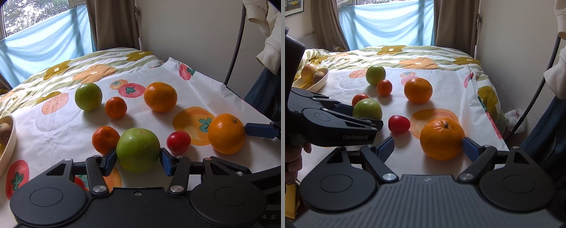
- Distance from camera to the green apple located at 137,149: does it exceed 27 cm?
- no
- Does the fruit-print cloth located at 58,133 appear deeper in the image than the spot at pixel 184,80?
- no
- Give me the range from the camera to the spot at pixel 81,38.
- About 117.7 cm from the camera.
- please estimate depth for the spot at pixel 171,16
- Its depth is about 72.6 cm.
